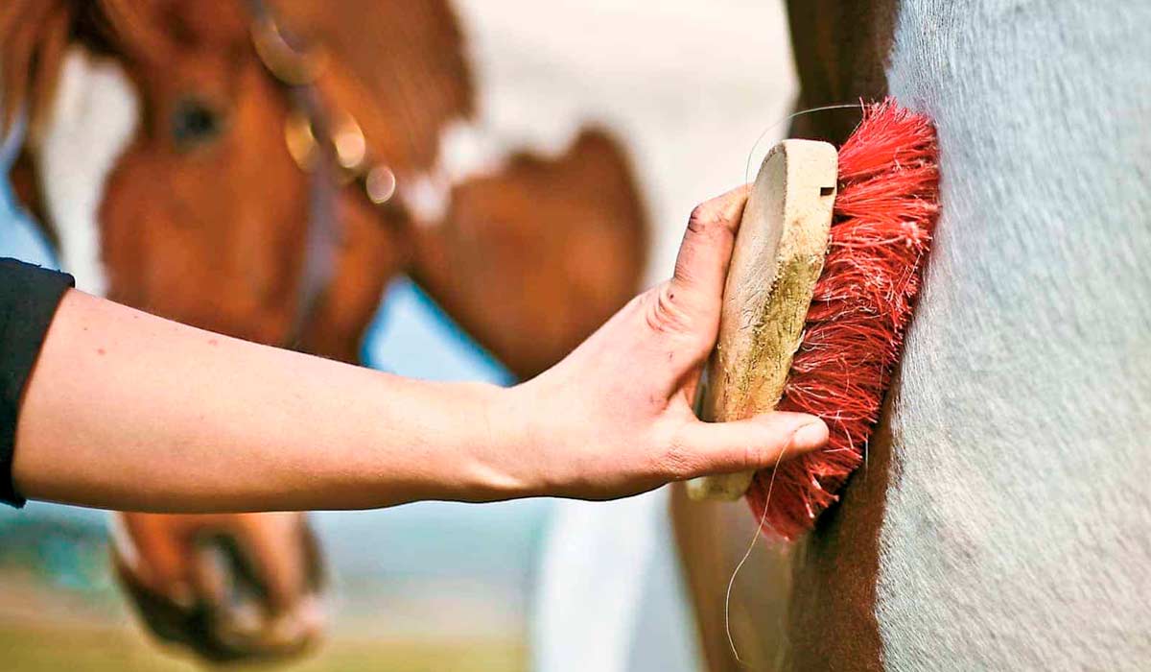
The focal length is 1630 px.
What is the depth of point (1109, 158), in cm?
60.2
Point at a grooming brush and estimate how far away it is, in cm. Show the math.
Pixel: (822, 302)
Opposite edges: (763, 530), (884, 102)
Size in pixels = √((884 - 763)² + (530 - 102)²) = 445 px
Physical size ≈ 20.0 cm
Distance from the camera = focal length × physical size / size in pixels = 1630 × 20.0 / 445 = 73.3 cm
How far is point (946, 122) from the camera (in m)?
0.700
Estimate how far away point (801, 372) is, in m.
0.758
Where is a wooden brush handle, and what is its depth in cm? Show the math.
Pixel: (766, 292)
Opposite edges: (712, 495), (808, 143)
Size in pixels = √((808 - 712)² + (495 - 143)²) = 365 px
Physical size ≈ 16.5 cm
Distance from the camera = focal length × physical size / size in pixels = 1630 × 16.5 / 365 = 73.7 cm
